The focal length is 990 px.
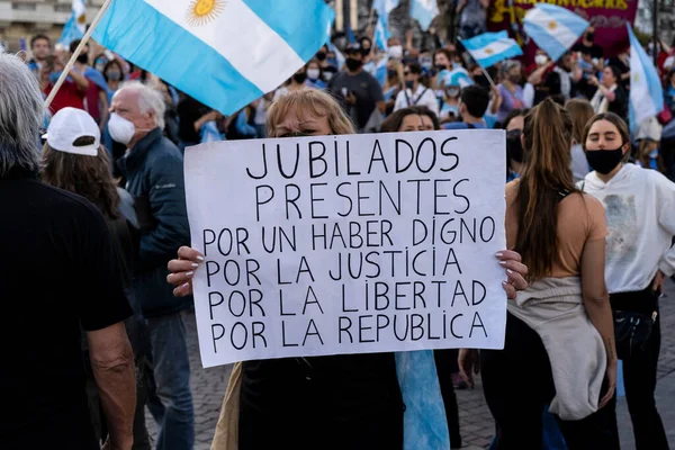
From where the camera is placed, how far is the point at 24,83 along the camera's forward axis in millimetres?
2438

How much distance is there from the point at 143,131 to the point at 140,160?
16cm

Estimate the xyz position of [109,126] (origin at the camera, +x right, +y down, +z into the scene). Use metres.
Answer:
(-1.18, -0.51, 5.09)

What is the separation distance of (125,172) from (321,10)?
1552 millimetres

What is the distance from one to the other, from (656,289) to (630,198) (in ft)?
1.53

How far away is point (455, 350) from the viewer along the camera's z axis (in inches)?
249

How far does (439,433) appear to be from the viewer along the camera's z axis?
9.75 ft

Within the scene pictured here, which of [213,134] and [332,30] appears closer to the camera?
[213,134]

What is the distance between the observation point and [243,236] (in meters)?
2.90

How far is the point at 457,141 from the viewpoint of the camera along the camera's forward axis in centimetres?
291

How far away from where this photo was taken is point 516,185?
417 centimetres

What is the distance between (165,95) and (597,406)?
30.1 feet

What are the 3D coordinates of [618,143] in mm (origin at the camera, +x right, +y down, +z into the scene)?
(1366, -397, 4797)

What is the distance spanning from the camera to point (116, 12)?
406cm

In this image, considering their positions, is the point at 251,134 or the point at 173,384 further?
the point at 251,134

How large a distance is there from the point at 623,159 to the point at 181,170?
2223mm

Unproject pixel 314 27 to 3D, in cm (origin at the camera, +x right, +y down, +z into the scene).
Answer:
(-10, -88, 438)

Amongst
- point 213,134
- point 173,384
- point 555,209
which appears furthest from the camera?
point 213,134

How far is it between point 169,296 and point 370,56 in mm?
12117

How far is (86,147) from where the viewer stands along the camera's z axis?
4.13 meters

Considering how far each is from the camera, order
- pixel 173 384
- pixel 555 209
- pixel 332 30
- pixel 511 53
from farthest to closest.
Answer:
pixel 332 30, pixel 511 53, pixel 173 384, pixel 555 209

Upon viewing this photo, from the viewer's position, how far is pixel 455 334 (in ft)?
9.76

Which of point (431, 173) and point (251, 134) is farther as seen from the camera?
point (251, 134)
